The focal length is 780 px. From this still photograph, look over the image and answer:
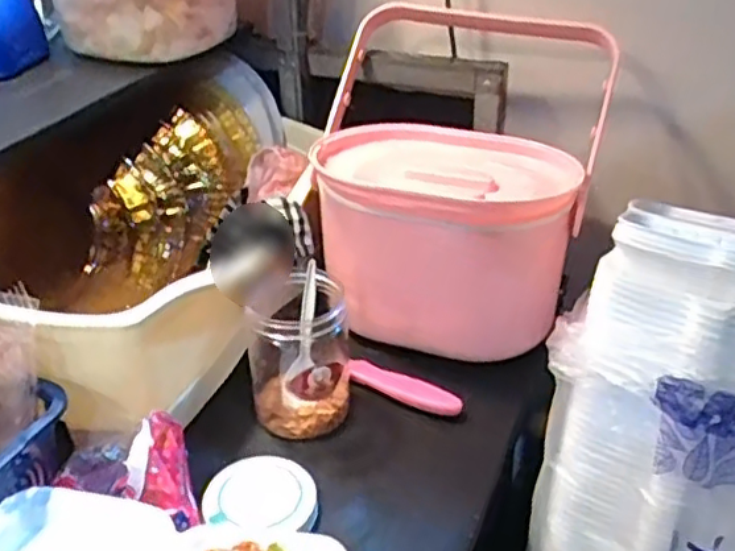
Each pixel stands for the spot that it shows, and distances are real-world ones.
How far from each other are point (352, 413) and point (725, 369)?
0.33m

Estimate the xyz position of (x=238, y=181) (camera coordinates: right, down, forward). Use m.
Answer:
(-0.139, -0.102, 0.839)

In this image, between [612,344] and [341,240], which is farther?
[341,240]

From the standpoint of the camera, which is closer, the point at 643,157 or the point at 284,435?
the point at 284,435

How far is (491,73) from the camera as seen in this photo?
0.81 m

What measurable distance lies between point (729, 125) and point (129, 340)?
57.5 centimetres

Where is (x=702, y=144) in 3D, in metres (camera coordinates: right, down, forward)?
(0.339, -0.133, 0.789)

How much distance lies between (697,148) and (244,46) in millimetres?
514

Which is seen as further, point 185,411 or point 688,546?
point 185,411

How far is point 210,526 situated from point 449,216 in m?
0.32

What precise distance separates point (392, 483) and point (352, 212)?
0.809 ft

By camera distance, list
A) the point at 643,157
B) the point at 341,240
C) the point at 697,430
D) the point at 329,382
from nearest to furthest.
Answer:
the point at 697,430 → the point at 329,382 → the point at 341,240 → the point at 643,157

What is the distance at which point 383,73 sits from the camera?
86.0cm

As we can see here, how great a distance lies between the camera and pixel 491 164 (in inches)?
31.31

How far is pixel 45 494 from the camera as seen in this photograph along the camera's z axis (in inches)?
23.07

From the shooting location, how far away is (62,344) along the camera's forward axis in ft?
2.00

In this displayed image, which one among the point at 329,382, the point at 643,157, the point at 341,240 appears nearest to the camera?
the point at 329,382

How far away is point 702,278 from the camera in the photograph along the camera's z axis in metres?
0.55

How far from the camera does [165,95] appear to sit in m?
0.79

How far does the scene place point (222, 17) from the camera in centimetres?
81.1

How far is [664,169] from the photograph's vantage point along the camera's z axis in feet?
2.79

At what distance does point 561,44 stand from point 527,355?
0.32 metres

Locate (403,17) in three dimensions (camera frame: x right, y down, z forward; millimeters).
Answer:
(38, -278, 838)
